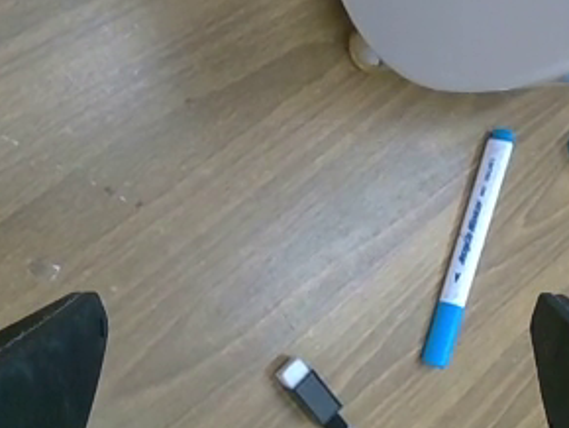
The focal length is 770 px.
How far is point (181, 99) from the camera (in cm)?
31.5
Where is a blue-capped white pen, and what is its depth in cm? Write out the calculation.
Location: (436, 352)
Opposite edges: (433, 366), (503, 131)
Apparent size = √((503 - 433)² + (366 - 131)²) = 245 px
True size ≈ 12.2 cm
Distance from the camera = focal length · true size / apparent size = 770 · 12.2 / 245 = 38.3 cm
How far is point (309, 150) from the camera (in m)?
0.34
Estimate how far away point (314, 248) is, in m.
0.34
